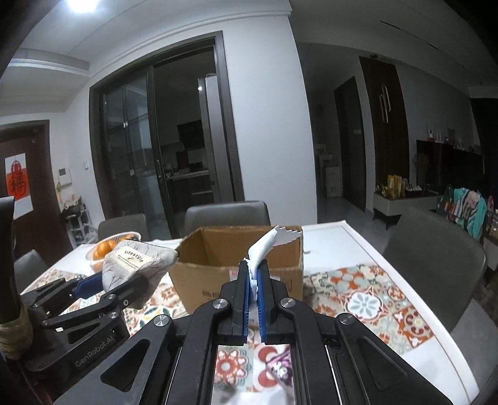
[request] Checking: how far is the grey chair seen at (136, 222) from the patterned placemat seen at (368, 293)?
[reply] 958 mm
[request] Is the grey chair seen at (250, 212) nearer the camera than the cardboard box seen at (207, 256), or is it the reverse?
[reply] The cardboard box
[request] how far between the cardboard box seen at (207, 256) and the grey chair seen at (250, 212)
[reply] 348 mm
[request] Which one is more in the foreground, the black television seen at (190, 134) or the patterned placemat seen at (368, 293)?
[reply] The patterned placemat
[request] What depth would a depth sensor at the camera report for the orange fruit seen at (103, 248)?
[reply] 556 mm
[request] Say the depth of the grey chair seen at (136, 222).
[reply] 818 mm
